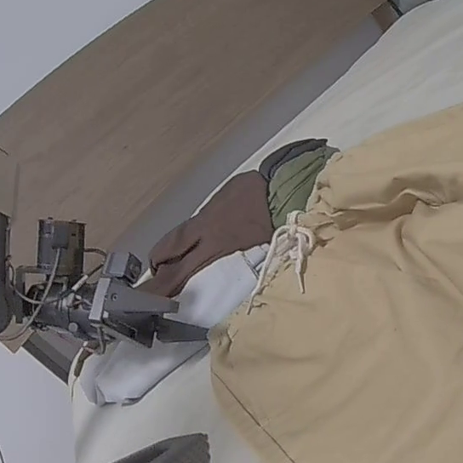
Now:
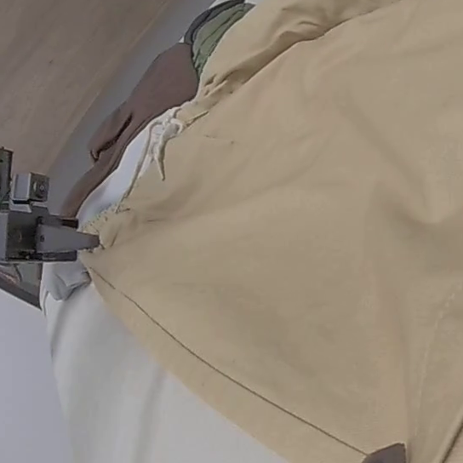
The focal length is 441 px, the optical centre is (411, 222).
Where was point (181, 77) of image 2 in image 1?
[255, 213]
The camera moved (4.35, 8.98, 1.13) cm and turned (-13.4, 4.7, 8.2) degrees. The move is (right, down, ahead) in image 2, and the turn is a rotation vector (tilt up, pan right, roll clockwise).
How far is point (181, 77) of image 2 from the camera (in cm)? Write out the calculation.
Match in image 1: (255, 213)
Lens distortion: too large to triangulate
Estimated depth ≈ 54.1 cm
